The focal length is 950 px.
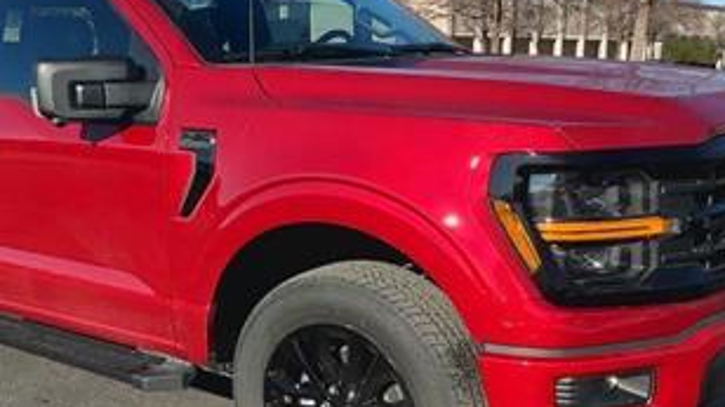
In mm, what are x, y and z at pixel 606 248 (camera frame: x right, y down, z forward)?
(649, 120, 2548)

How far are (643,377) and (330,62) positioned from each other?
160 cm

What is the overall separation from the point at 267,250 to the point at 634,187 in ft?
4.11

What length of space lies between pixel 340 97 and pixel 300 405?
101 cm

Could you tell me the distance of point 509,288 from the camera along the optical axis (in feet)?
8.25

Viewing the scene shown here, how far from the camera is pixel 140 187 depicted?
329 centimetres

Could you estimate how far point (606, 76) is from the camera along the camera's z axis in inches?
120

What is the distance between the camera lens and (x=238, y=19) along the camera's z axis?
3.59 m

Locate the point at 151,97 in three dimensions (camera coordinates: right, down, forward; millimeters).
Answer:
(-722, -362, 3247)

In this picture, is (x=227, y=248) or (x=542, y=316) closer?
(x=542, y=316)

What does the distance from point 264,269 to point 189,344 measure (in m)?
0.38

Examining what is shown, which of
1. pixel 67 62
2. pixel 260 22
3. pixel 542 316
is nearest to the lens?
pixel 542 316

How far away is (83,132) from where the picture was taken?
3.42m

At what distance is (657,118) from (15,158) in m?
2.41

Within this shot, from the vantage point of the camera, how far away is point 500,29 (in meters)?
38.4

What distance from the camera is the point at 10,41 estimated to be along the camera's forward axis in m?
3.90

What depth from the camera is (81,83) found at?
3.04 meters

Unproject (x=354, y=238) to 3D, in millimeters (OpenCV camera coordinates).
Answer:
(-28, 115, 3068)

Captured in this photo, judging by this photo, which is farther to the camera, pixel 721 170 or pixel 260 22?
pixel 260 22

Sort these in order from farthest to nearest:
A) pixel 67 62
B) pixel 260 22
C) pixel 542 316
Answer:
1. pixel 260 22
2. pixel 67 62
3. pixel 542 316

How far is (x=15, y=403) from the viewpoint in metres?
4.22

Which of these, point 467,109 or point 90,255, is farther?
point 90,255

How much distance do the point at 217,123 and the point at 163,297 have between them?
678 millimetres
